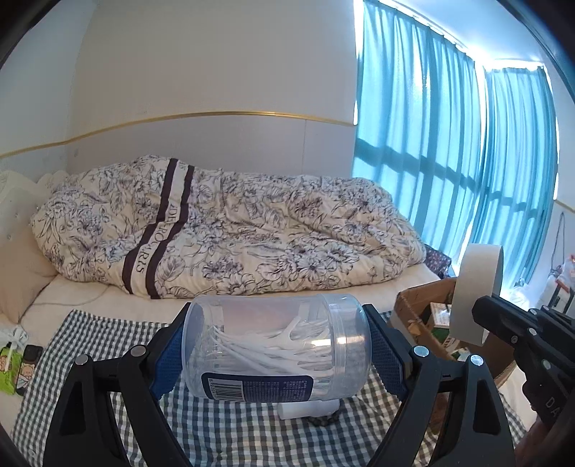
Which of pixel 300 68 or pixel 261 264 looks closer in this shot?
pixel 261 264

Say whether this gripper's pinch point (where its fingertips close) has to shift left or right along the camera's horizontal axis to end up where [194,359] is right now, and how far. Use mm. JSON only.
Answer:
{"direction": "left", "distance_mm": 37}

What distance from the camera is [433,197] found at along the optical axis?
62.18 inches

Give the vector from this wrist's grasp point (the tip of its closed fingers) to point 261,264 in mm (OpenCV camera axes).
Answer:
(-46, 15, 482)

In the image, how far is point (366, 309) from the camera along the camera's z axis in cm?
10.6

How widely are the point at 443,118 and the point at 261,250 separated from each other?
1.908 meters

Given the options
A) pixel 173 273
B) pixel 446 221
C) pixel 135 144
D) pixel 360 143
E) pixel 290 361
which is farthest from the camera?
pixel 446 221

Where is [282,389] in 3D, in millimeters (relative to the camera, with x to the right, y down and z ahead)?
(2, 65, 86)

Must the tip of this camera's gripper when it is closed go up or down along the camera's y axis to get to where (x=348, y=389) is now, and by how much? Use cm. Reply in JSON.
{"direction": "down", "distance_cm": 3.6}

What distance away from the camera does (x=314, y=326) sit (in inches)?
3.84

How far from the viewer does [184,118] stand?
3.431ft

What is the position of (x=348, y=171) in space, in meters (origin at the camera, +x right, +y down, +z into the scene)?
(0.453, -0.484, 1.327)

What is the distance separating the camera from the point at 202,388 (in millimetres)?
85

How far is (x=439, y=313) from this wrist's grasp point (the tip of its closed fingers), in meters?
0.449

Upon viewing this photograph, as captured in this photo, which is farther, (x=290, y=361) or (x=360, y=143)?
(x=360, y=143)

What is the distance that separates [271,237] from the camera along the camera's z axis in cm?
76.2

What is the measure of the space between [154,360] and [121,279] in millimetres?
643

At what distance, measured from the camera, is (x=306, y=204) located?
84.6 centimetres

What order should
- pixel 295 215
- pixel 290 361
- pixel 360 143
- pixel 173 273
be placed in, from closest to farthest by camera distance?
pixel 290 361 → pixel 173 273 → pixel 295 215 → pixel 360 143

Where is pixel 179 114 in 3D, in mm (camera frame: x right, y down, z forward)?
(-579, -771, 1033)

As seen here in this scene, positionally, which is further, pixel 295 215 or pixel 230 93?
pixel 230 93

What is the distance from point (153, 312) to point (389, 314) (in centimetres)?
62.3

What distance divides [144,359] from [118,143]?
1.523 metres

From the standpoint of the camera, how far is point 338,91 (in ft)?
3.570

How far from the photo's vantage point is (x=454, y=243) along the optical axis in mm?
1790

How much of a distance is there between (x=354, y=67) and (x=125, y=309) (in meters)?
1.685

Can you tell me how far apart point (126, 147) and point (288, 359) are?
4.940ft
